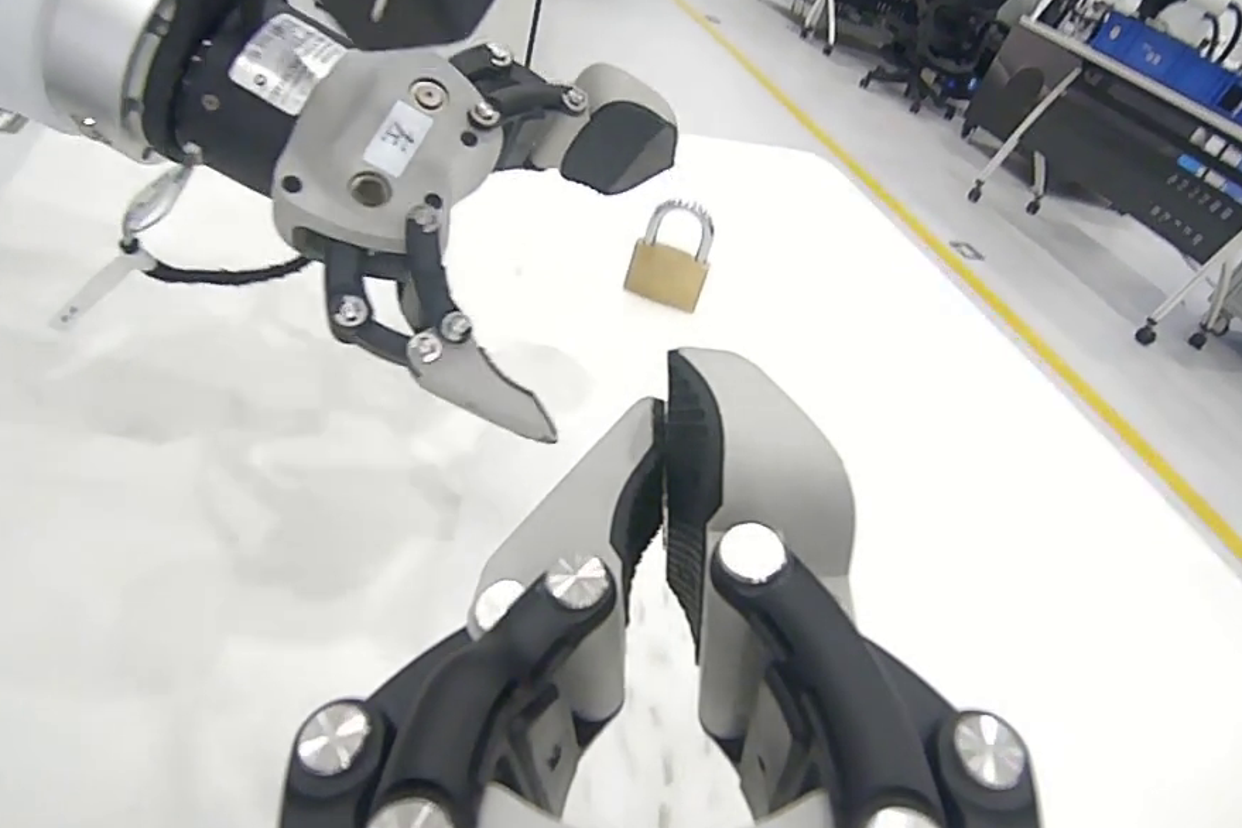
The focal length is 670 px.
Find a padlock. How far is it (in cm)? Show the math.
Pixel: (670, 274)
Endpoints: (638, 240), (707, 263)
Size in the image = sqrt((707 - 638)^2 + (263 - 240)^2) = 73 px
Actual size ≈ 4.1 cm
Distance = focal length * actual size / size in the image = 670 * 4.1 / 73 = 37.6 cm
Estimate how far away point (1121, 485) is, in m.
0.364
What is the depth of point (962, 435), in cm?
36.5
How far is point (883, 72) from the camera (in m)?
4.080
